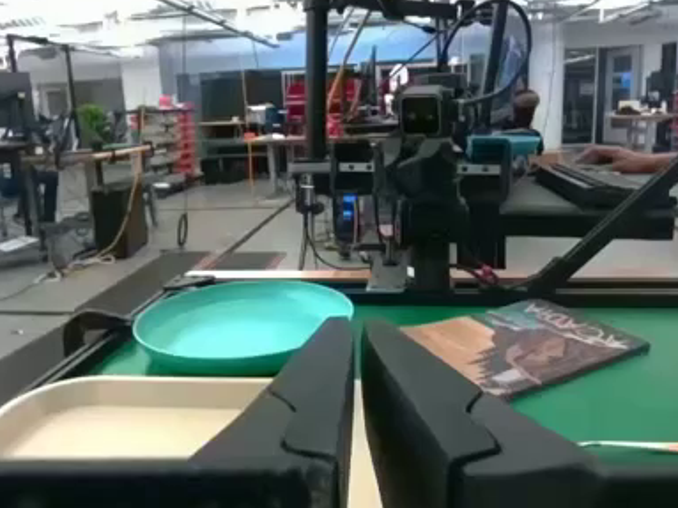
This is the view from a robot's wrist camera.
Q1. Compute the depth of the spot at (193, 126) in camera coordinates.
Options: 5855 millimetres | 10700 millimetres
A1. 5855 millimetres

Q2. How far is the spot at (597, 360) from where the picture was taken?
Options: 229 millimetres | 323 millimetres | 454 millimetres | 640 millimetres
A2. 640 millimetres

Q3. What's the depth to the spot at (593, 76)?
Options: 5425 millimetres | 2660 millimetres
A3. 5425 millimetres

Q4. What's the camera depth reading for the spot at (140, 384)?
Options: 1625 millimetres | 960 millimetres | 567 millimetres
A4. 567 millimetres

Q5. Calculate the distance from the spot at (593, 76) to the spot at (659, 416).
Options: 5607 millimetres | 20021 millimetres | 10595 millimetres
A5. 5607 millimetres

